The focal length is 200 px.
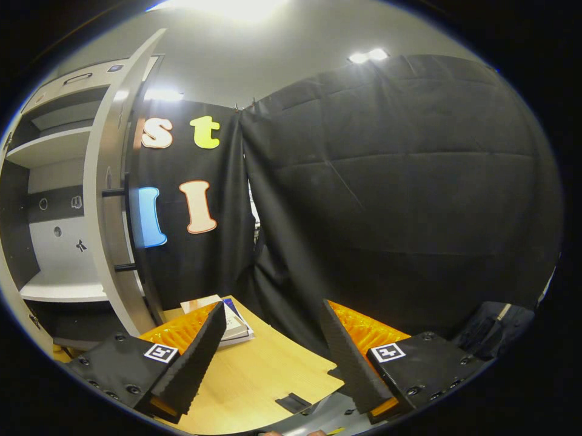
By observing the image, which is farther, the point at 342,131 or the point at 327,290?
the point at 327,290

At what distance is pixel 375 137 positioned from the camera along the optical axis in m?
0.594

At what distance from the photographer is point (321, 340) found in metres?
0.846

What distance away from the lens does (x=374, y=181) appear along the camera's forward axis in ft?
2.051

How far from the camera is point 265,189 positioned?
103.4 cm

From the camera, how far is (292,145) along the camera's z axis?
2.818 feet

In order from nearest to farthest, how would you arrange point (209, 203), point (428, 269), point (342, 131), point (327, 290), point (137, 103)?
1. point (137, 103)
2. point (428, 269)
3. point (342, 131)
4. point (327, 290)
5. point (209, 203)

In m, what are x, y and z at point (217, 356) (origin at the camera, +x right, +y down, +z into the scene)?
(-0.246, 0.562, 0.479)

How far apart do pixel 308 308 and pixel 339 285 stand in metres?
0.244

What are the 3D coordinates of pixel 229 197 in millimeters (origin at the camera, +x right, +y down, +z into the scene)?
(-360, -137, 1084)

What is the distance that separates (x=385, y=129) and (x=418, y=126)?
5.06 inches

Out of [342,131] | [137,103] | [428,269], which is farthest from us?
[342,131]

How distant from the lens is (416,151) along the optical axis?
0.510 metres

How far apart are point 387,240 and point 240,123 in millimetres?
1183

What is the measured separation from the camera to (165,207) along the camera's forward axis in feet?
2.621

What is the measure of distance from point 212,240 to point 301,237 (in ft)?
1.631

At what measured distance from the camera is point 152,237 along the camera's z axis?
69.6 cm

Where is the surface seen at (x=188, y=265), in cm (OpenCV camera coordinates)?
(-53.2, 28.4, 87.9)

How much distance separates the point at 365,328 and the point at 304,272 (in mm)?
820

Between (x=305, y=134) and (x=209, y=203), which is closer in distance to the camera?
(x=305, y=134)

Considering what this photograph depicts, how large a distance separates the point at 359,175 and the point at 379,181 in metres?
0.082

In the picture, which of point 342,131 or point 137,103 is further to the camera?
point 342,131

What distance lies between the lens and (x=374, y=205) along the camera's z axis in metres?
0.638
